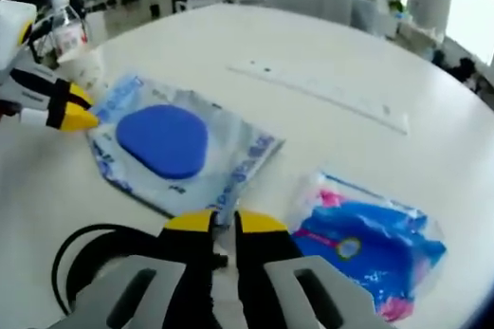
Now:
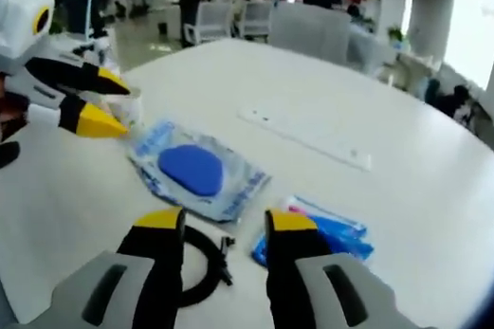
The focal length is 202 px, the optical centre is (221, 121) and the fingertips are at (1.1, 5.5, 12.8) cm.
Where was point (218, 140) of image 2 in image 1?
[200, 94]
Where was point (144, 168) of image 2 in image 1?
[97, 141]
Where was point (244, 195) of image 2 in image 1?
[240, 176]
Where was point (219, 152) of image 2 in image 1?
[202, 110]
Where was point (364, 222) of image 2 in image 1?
[421, 208]
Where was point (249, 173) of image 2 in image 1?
[250, 139]
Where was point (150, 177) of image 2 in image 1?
[101, 154]
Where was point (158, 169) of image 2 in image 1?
[116, 142]
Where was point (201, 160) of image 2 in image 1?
[176, 125]
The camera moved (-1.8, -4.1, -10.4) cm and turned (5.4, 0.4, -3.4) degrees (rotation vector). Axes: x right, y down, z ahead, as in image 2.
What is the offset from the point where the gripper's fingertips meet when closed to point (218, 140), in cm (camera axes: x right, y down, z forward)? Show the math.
In image 1: (200, 94)
Lens distortion: small
Without the rotation = (200, 94) rotated by (-5.4, -0.4, 3.4) degrees = (200, 112)
Parallax in y = 112 - 140 = -28 px
Pixels from centre = 112 - 121 = -9 px
Depth = (focal length * move down - pixels from centre * move ahead) / parallax = (202 * (-4.1) - (-9) * (-10.4)) / (-28) = (-828.2 - 93.6) / (-28) = -921.8 / (-28) = 32.9 cm
Right of the camera = (x - centre x) * depth / focal length = (218 - 221) * 32.9 / 202 = -0.5 cm
Down from the camera = (y - centre y) * depth / focal length = (140 - 121) * 32.9 / 202 = 3.1 cm
Offset = (right, down, depth) - fingertips = (-0.5, 3.1, 32.9) - (1.1, 5.5, 12.8) = (-1.6, -2.4, 20.1) cm
Would the fingertips close on that exact spot? no
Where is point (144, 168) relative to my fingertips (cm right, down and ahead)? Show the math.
In image 1: (97, 141)
Lens distortion: too large to triangulate
Estimated depth ≈ 28.7 cm
Right of the camera ≈ -11.8 cm
Down from the camera ≈ 7.1 cm
Offset = (right, down, depth) - fingertips = (-11.8, 7.1, 28.7) - (1.1, 5.5, 12.8) = (-12.9, 1.6, 15.9) cm
Would the fingertips close on that exact spot? no
